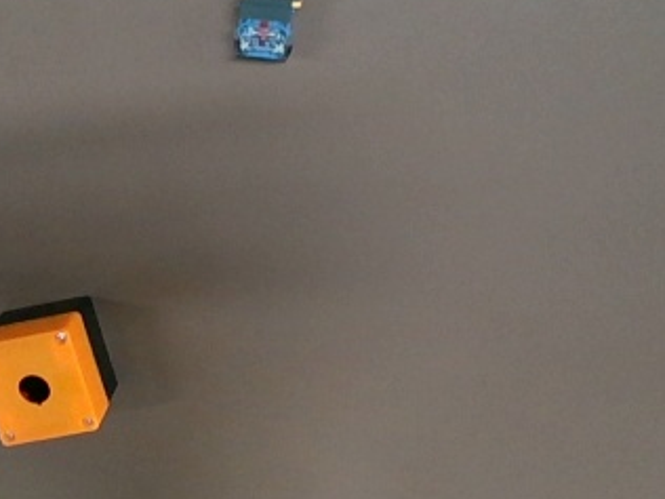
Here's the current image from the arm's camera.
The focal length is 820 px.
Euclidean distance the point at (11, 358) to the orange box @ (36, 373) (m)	0.02
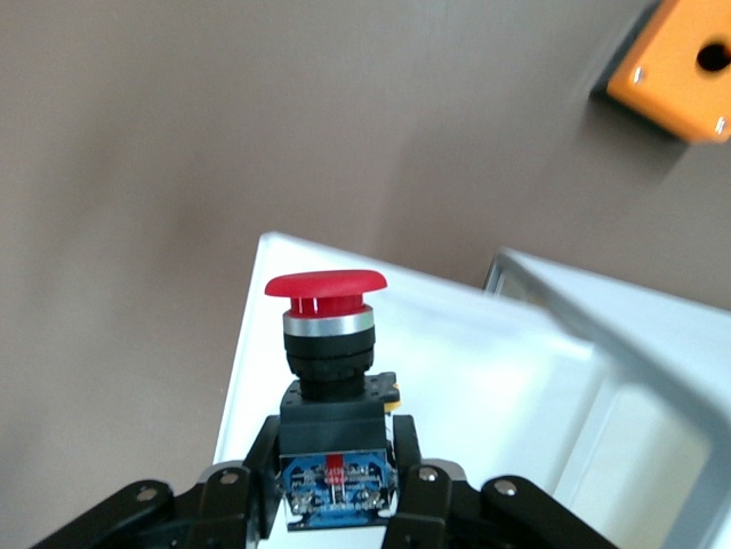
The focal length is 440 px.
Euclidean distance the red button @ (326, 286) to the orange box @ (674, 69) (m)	0.29
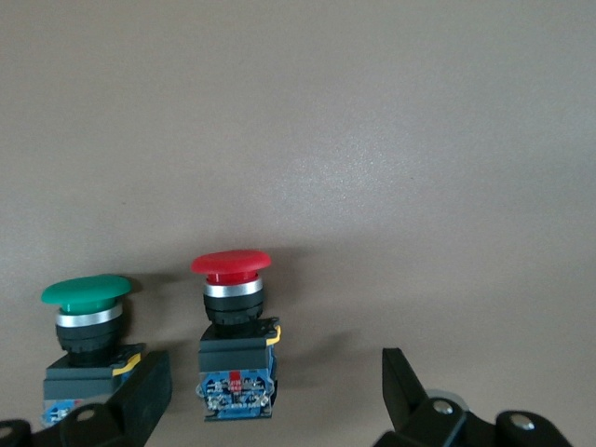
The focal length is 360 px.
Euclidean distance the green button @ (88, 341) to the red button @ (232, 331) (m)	0.07
